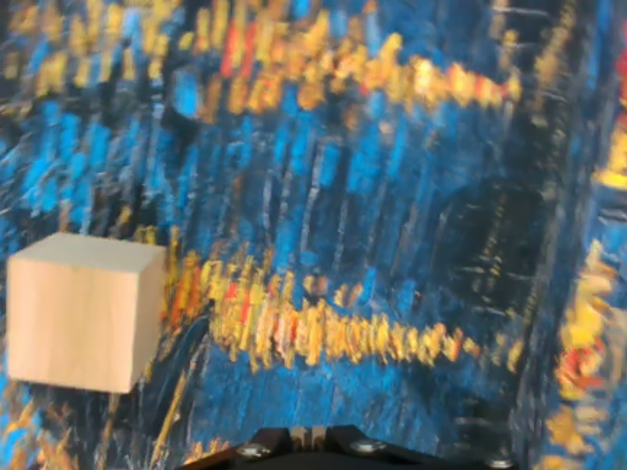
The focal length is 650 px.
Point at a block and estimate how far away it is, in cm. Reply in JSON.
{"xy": [86, 280], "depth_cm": 30.3}
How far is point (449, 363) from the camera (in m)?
0.374
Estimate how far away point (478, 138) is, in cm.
34.2
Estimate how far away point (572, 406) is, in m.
0.379
